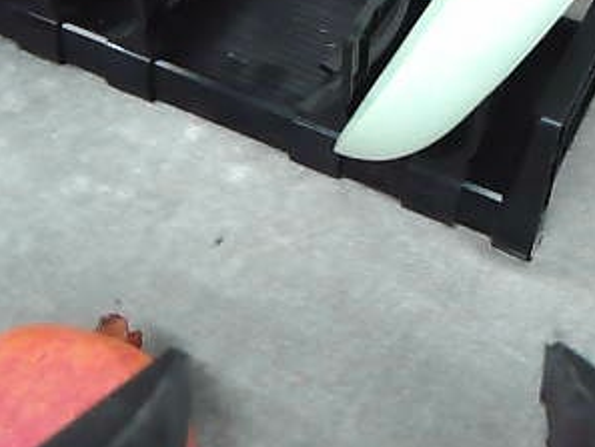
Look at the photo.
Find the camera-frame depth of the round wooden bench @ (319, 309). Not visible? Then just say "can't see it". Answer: can't see it
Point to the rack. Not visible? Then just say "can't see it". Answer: (251, 1)
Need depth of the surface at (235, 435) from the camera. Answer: 12.3 inches.
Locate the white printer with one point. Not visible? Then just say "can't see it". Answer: can't see it
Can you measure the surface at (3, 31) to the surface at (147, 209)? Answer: 4.8 inches.
